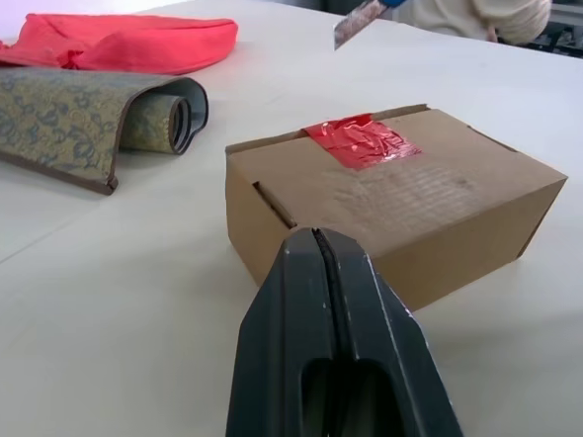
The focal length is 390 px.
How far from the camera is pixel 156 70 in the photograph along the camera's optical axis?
1.284 feet

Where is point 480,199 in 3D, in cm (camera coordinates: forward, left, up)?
(16.7, -8.1, 0.8)

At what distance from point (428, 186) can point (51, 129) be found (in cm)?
25.5

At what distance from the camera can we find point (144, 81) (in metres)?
0.28

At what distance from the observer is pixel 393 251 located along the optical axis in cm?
14.0

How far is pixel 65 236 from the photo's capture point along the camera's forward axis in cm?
21.9

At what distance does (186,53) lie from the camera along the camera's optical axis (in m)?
0.41

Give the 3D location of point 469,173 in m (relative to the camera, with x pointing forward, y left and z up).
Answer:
(0.184, -0.084, 0.021)

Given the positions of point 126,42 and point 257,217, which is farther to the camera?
point 126,42

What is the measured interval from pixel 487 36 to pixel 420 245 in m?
1.04

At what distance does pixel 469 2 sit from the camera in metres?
0.96

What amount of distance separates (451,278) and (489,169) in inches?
2.19

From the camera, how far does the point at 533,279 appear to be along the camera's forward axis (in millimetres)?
211

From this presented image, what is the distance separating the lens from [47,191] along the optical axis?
25.3 centimetres

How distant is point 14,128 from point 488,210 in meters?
0.32

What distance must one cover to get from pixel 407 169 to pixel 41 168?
0.801 ft

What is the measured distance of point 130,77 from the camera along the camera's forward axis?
11.20 inches

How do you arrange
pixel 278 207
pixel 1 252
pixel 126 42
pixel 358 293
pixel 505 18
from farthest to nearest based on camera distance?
pixel 505 18
pixel 126 42
pixel 1 252
pixel 278 207
pixel 358 293

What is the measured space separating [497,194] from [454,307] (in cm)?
6.0

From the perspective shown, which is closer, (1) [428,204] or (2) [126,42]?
(1) [428,204]

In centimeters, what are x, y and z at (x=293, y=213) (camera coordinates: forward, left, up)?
(15.5, -0.1, 0.2)

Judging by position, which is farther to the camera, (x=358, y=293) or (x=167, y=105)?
(x=167, y=105)

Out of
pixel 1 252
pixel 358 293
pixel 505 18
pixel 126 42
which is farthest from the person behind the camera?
pixel 505 18
